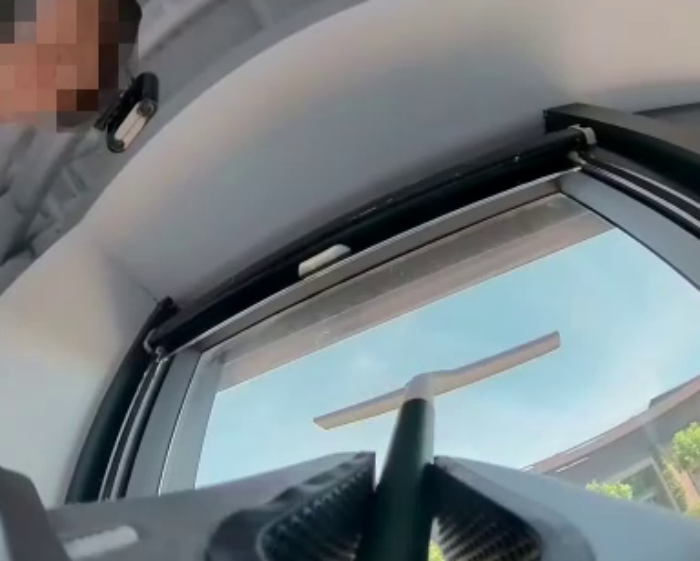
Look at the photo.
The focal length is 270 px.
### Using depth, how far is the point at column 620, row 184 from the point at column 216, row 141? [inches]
My estimate is 21.5 inches.

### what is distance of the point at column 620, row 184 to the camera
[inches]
Around 8.9 inches.

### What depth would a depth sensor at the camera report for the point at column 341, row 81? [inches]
Estimated at 14.4 inches.

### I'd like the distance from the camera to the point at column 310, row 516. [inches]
Estimated at 2.4 inches.

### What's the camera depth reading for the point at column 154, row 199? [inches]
The point at column 154, row 199 sits about 17.7 inches away.

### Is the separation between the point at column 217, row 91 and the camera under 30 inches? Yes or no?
Yes.

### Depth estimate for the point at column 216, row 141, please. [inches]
Roughly 16.0 inches from the viewpoint.

